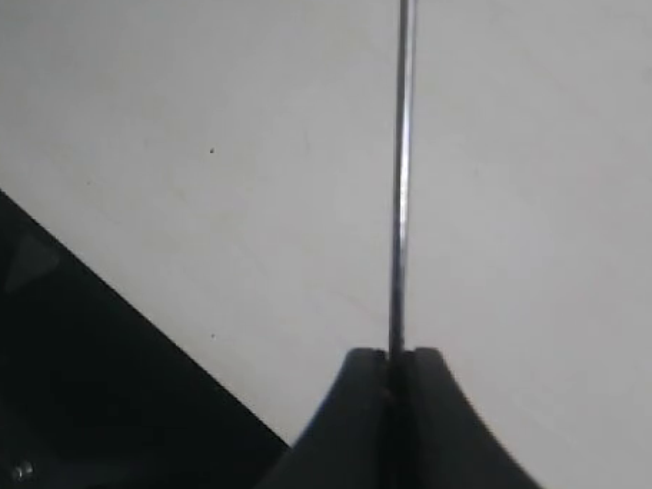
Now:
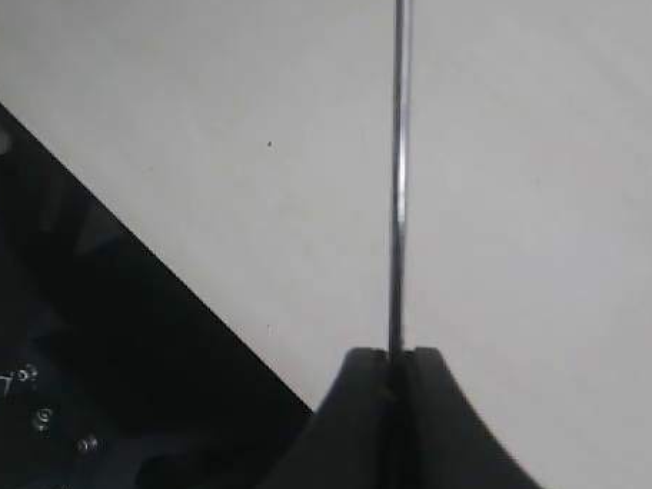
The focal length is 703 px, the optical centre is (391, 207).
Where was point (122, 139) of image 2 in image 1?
[59, 155]
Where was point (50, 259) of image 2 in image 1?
out of view
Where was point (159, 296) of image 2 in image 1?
[97, 322]
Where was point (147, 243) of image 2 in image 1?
[86, 261]
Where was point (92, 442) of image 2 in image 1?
[26, 470]
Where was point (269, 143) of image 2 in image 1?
[213, 150]
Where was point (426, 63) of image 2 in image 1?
[367, 63]
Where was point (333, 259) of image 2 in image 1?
[280, 262]
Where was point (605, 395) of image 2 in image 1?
[551, 375]
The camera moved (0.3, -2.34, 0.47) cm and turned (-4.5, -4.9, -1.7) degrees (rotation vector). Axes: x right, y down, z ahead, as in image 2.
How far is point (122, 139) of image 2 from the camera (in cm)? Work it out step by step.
Same point in image 1: (59, 155)
Lens distortion: small
With the camera's turn undone = (59, 155) rotated by (4.5, 4.9, 1.7) degrees = (130, 93)
Disparity in y = 93 - 139 = -46 px
Pixels from centre = 93 - 207 = -114 px
Depth = (focal length * move down - pixels from centre * move ahead) / disparity = (703 * (-2.34) - (-114) * 0.47) / (-46) = (-1645.02 - (-53.58)) / (-46) = -1591.44 / (-46) = 34.6 cm
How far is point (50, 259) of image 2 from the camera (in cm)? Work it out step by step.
Same point in image 1: out of view, so can't triangulate
Depth ≈ 48.0 cm
